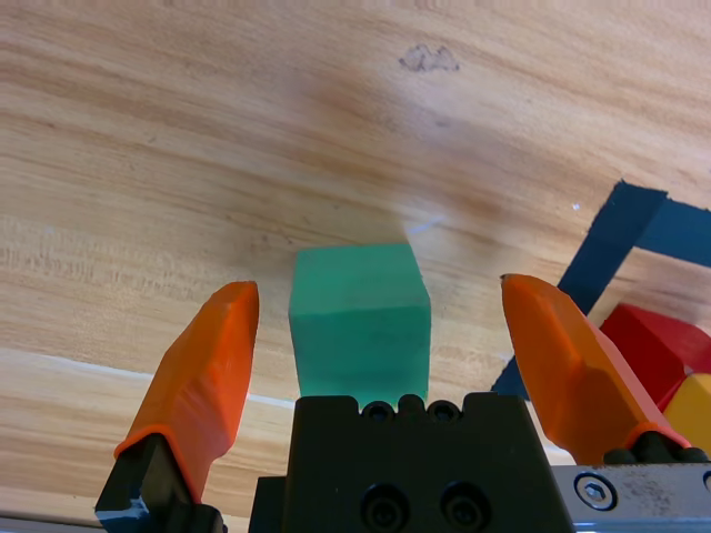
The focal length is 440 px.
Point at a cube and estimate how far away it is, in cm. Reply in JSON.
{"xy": [360, 322], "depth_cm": 12.2}
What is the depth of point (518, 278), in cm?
13.1
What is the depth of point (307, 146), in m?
0.138
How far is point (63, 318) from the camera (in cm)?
16.6
